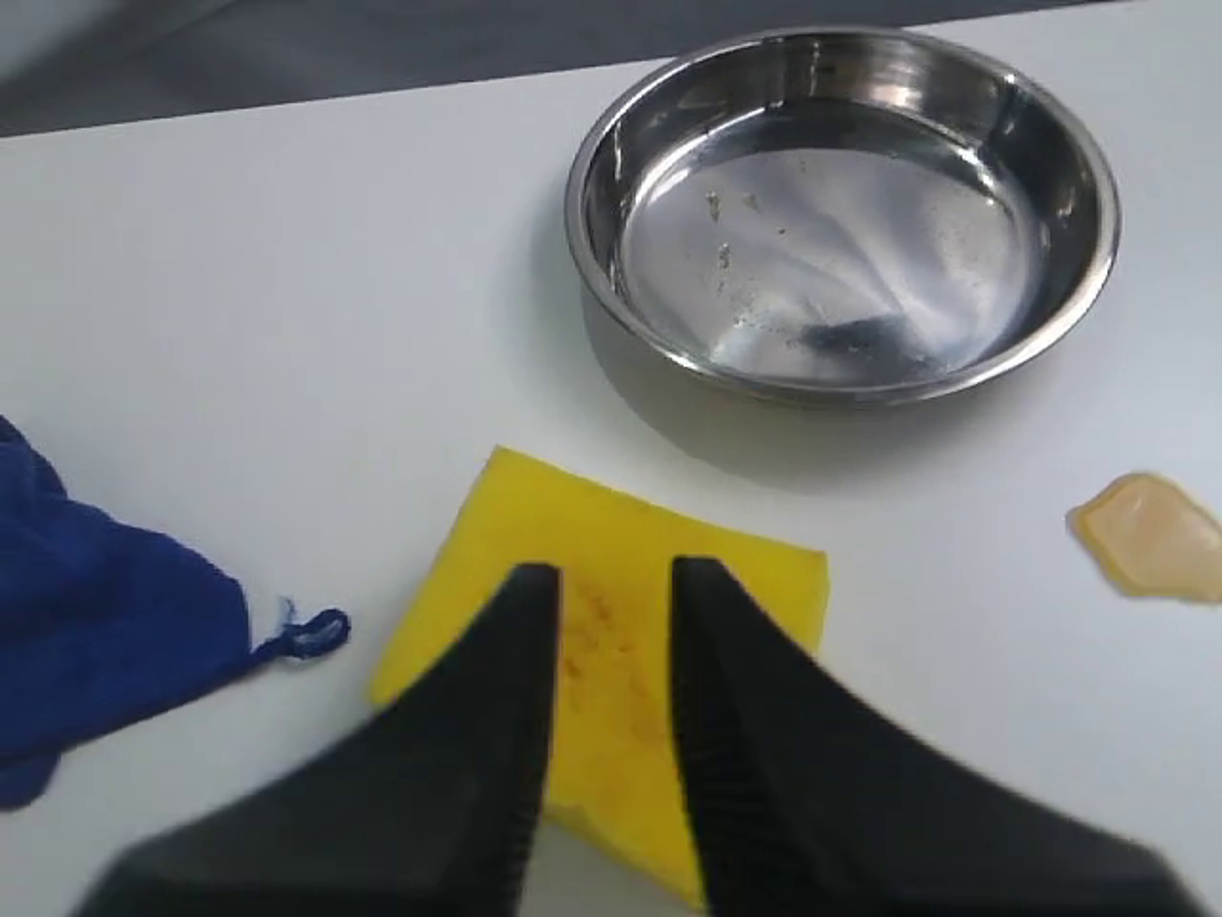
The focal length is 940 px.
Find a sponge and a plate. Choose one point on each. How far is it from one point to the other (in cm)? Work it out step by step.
Sponge: pixel (615, 621), depth: about 29.3 cm
Plate: pixel (841, 213), depth: about 47.0 cm
Offset across the image: about 20.1 cm
Depth offset = 47.0 - 29.3 = 17.7 cm
Straight-line distance = sqrt(offset across the image^2 + depth offset^2) = sqrt(20.1^2 + 17.7^2) = 26.8 cm
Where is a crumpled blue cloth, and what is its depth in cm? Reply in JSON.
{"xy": [96, 633], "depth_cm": 37.3}
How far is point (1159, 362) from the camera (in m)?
0.399
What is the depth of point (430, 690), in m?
0.084
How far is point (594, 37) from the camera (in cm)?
101.5
